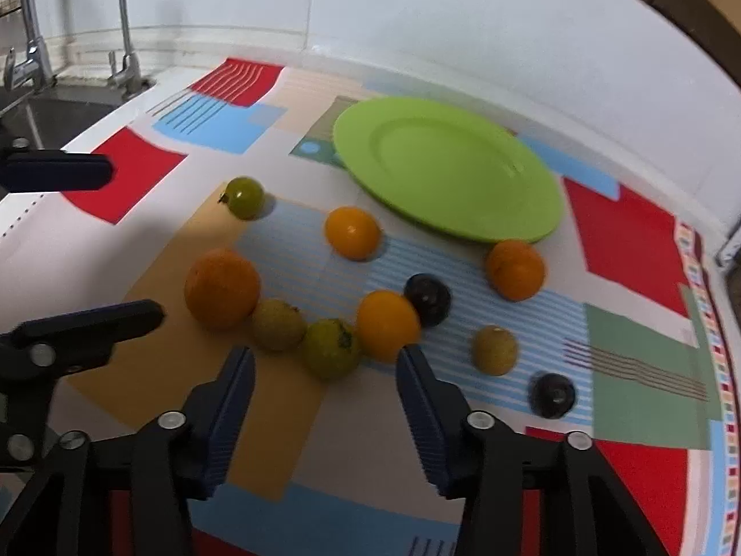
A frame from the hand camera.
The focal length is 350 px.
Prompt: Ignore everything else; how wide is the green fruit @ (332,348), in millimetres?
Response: 28 millimetres

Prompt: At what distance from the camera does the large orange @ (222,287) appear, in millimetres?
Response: 160 millimetres

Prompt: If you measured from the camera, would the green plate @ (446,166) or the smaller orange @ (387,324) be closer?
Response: the smaller orange

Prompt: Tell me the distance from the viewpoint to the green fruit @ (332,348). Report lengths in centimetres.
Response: 15.6 centimetres

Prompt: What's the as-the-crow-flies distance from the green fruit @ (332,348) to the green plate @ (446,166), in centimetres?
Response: 21.9 centimetres

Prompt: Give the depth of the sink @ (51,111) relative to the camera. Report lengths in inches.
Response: 17.1 inches

